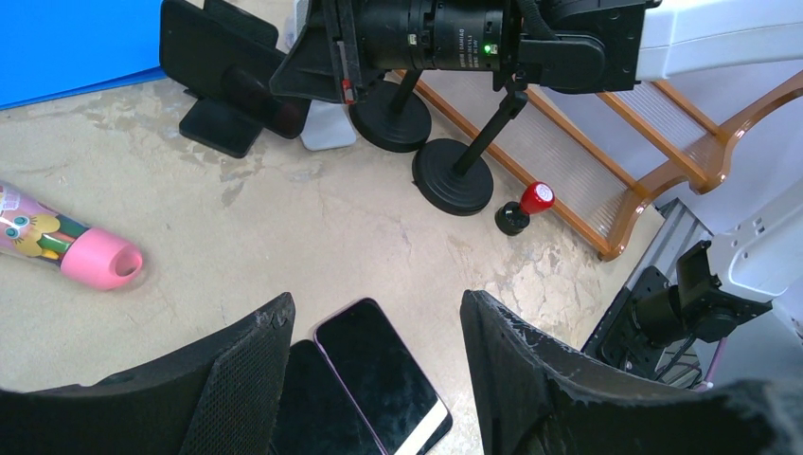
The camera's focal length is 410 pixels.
Prompt: With respect to the gripper's fingertips, which is farther: the pink-capped bottle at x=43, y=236 or the phone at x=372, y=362?
Response: The pink-capped bottle.

Prompt: From the phone at x=372, y=362 to the black stand at x=391, y=118: what is the 3D move in camera-relative left/right, up/down and forward/back? In millimetres, please.
Response: Right: 12 mm / up: 263 mm / forward: 146 mm.

